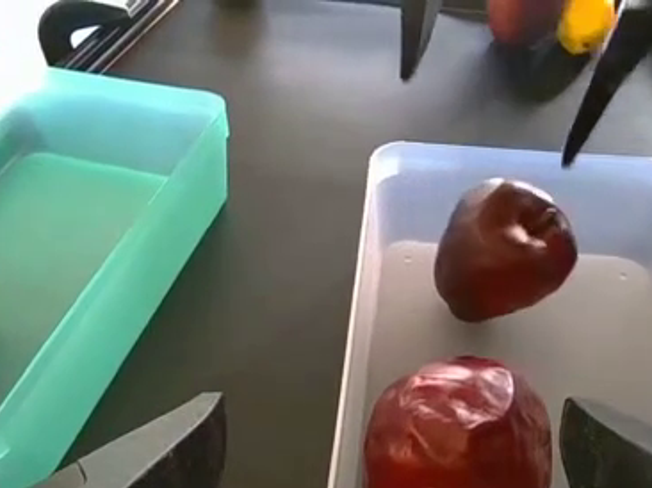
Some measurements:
Query: Which thirds line could the dark red apple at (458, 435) reach without crossing the centre of the frame: right or left?
Result: Right
Query: Using clock directions with 12 straight ahead, is the dark red apple nearer 3 o'clock or 9 o'clock for someone in front of the camera facing it?
Result: 9 o'clock
